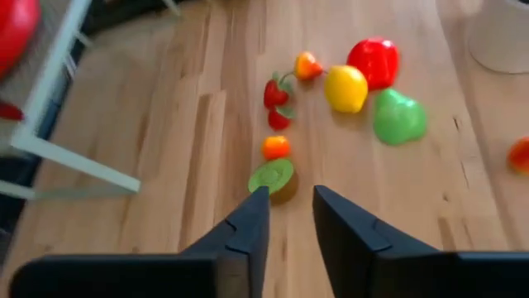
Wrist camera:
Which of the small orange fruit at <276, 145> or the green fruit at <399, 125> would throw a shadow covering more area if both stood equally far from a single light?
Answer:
the green fruit
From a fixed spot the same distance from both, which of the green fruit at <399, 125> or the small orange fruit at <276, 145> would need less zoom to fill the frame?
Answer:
the green fruit
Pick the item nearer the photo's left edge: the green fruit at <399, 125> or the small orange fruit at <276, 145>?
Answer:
the small orange fruit
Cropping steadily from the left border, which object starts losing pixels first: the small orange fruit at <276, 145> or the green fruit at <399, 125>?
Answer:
the small orange fruit
